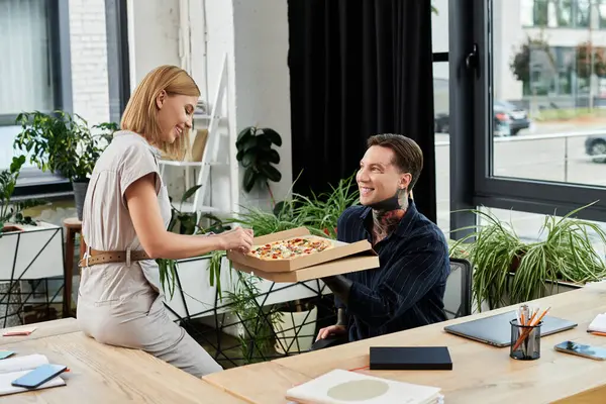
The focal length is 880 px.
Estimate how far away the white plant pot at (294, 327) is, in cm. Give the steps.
Opposite edges: (294, 311), (294, 353)
True size ≈ 22.0 cm
Size in pixels = 353 − 311 = 42 px
Depth = focal length × true size ÷ size in pixels = 880 × 22.0 ÷ 42 = 461.0 cm
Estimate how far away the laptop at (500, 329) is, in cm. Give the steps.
Opposite edges: (444, 329), (577, 324)
True size ≈ 37.9 cm
Size in pixels = √((577 − 444)² + (329 − 324)²) = 133 px
Depth = focal length × true size ÷ size in pixels = 880 × 37.9 ÷ 133 = 250.8 cm
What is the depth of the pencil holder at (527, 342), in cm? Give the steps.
Opposite edges: (516, 319), (516, 359)
True size ≈ 10.2 cm
Size in pixels = 359 − 319 = 40 px
Depth = focal length × true size ÷ size in pixels = 880 × 10.2 ÷ 40 = 224.4 cm
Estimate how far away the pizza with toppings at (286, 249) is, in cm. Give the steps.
Opposite edges: (251, 255), (330, 241)
True size ≈ 25.7 cm
Size in pixels = √((330 − 251)² + (255 − 241)²) = 80 px
Depth = focal length × true size ÷ size in pixels = 880 × 25.7 ÷ 80 = 282.7 cm
